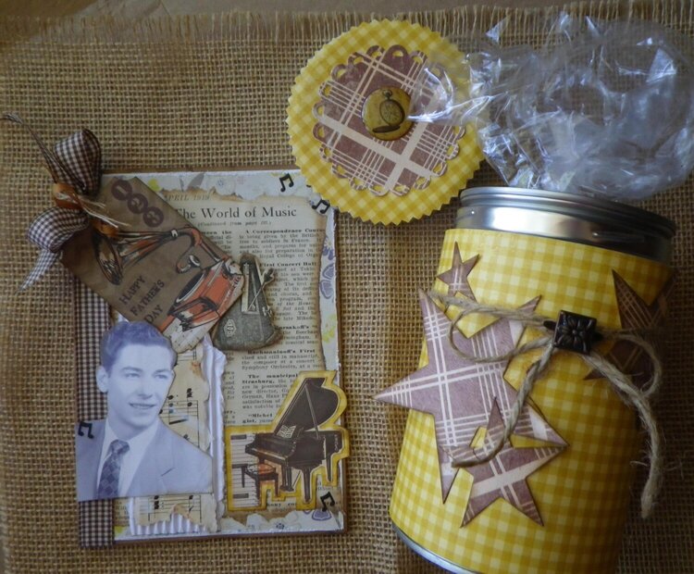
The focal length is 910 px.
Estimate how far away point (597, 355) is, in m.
0.340
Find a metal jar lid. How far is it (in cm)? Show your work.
Location: (568, 220)
Endpoints: (461, 202), (672, 237)
Span in pixels = sqrt((672 - 461)^2 + (237 - 202)^2) = 214 px
Real span ≈ 8.1 cm
Depth = focal length * real span / span in pixels = 910 * 8.1 / 214 = 34.4 cm
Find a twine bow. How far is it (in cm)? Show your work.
Location: (588, 357)
Endpoints: (429, 294), (661, 437)
Span in pixels = sqrt((661 - 429)^2 + (437 - 294)^2) = 273 px
Real span ≈ 10.2 cm
Depth = focal length * real span / span in pixels = 910 * 10.2 / 273 = 34.0 cm
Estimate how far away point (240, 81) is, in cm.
42.4
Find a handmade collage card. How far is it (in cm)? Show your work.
Location: (226, 376)
Endpoints: (206, 534), (242, 173)
Span in pixels = sqrt((242 - 206)^2 + (534 - 173)^2) = 363 px
Real span ≈ 16.7 cm
Depth = focal length * real span / span in pixels = 910 * 16.7 / 363 = 41.9 cm
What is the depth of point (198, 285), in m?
0.420
